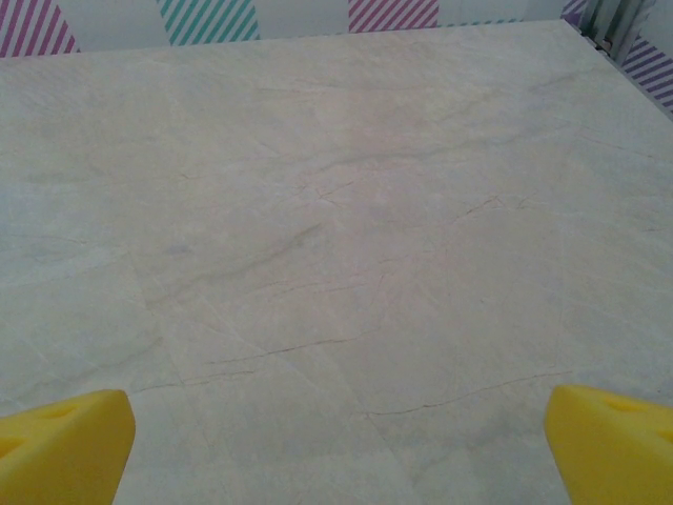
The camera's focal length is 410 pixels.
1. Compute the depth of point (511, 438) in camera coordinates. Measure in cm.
15.1 cm.
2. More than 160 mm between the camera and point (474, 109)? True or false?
True.
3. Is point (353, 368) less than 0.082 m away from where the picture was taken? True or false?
False.
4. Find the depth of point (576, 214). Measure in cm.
22.3 cm.
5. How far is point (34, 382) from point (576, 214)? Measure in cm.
27.4 cm.
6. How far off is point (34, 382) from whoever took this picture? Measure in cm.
17.2 cm.
